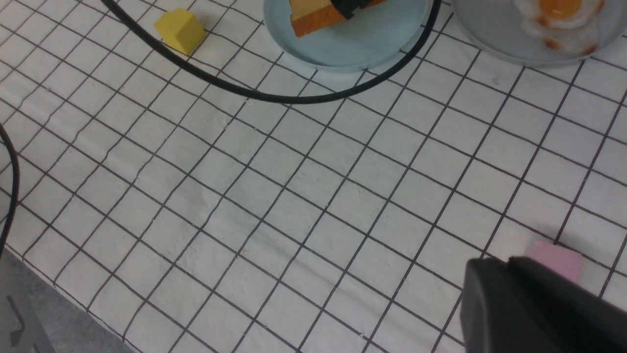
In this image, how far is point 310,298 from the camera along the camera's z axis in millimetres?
404

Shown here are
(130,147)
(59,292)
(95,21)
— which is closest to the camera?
(59,292)

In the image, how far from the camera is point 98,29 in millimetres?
572

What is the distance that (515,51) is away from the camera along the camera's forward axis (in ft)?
1.544

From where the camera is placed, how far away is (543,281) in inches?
3.75

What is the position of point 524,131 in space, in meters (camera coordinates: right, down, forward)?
(0.199, -0.052, 0.440)

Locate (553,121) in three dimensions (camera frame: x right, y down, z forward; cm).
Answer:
(22.7, -6.2, 44.0)

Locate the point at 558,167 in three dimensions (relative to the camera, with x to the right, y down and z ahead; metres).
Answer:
(0.222, -0.016, 0.421)

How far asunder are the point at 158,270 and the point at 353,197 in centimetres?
20.2

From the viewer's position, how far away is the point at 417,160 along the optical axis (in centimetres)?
44.3

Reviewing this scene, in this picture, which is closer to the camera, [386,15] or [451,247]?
[451,247]

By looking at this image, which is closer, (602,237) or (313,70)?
(602,237)

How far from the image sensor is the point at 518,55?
466 mm

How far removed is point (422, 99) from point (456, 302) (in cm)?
21.0

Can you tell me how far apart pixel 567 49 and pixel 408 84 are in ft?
0.536

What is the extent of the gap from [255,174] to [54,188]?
8.90 inches

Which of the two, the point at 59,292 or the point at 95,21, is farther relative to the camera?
the point at 95,21

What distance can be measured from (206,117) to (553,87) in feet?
1.208

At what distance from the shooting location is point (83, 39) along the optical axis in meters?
0.570

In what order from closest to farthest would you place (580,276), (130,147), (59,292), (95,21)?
(580,276) → (59,292) → (130,147) → (95,21)

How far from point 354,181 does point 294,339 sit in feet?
0.520

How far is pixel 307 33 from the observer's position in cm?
47.6

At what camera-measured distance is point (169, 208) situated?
1.506 ft
